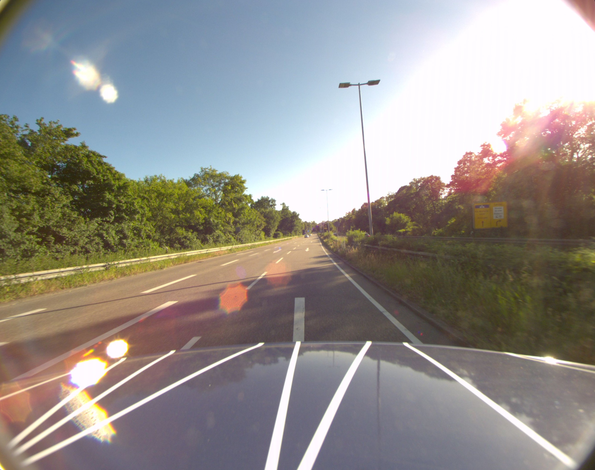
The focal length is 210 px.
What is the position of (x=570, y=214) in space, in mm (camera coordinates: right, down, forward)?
(17680, -1483, 13598)

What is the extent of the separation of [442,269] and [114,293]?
10467 mm

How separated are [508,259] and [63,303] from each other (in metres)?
11.8

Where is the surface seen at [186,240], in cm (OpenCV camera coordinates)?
(-1285, 33, 2388)

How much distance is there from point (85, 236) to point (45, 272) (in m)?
5.39

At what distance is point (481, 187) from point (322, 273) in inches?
1539

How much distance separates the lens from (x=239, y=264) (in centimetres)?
1320

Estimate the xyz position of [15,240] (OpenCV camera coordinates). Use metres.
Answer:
(-12.47, 0.13, 9.19)

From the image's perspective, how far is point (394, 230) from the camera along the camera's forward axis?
149ft

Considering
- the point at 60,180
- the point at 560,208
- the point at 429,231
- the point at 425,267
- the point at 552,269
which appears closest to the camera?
the point at 552,269

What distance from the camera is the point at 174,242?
22887 millimetres

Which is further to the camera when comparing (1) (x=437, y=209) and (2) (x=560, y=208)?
(1) (x=437, y=209)

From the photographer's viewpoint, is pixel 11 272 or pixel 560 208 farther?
pixel 560 208

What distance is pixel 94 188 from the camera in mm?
13202

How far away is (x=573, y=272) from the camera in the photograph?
3113mm

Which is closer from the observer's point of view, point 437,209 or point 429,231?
point 429,231

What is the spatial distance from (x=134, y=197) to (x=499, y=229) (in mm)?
29960

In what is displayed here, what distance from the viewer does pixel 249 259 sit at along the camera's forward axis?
1588 cm

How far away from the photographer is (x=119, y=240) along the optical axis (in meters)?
14.9

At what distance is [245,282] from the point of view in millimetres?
7908

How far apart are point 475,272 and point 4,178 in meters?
15.6

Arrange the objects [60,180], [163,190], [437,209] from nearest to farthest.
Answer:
[60,180], [163,190], [437,209]

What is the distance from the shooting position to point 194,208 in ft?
89.1
